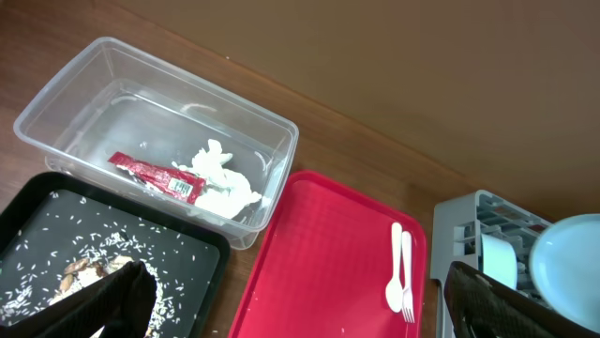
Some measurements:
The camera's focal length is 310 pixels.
Operator: What's the z-distance of the point at 37,151 from the camera? Use inches.
Robot: 16.8 inches.
Operator: I'm checking: the point at 214,118 further than 44 inches from the camera?
Robot: No.
Operator: Estimate the distance from the camera to the point at 125,156. Use inches.
Robot: 17.4 inches.
Operator: Depth reading at the point at 327,221? Use inches.
Robot: 21.3 inches.
Operator: From where this photo was taken, how far away is the point at 175,60? Use inches.
Robot: 22.4 inches.
Operator: Checking: how far is the point at 334,160 from my camera right now? Use inches.
Robot: 23.7 inches.
Operator: depth of the point at 273,171
Use inches.
Robot: 20.1 inches.
